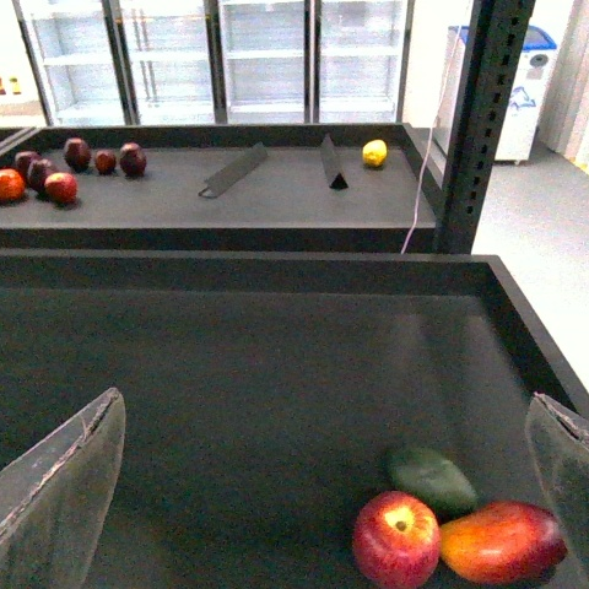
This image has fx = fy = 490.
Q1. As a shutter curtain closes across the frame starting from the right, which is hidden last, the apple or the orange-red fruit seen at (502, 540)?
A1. The apple.

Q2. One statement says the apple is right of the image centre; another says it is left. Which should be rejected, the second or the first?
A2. The second.

